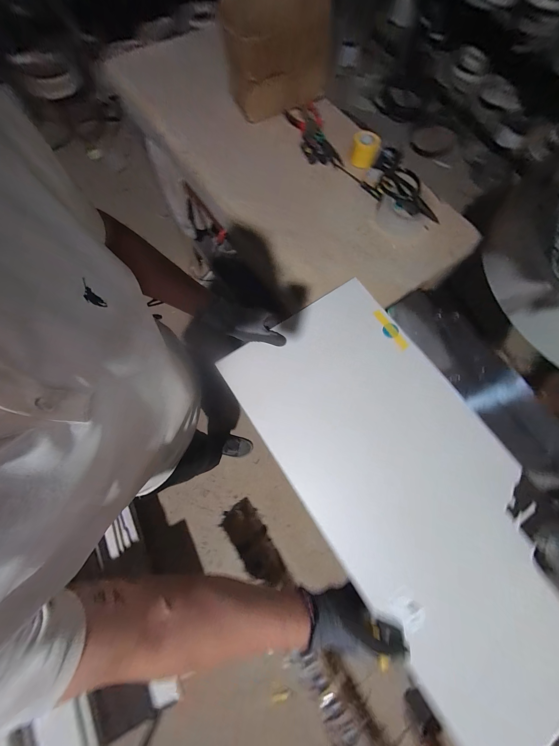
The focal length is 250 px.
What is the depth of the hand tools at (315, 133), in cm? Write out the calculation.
Edge pixels: (308, 106), (337, 167)
True size ≈ 20.0 cm
Size in the image = √((337 - 308)² + (167 - 106)²) = 68 px
Distance from the camera = focal length × true size / size in the image = 250 × 20.0 / 68 = 73.5 cm
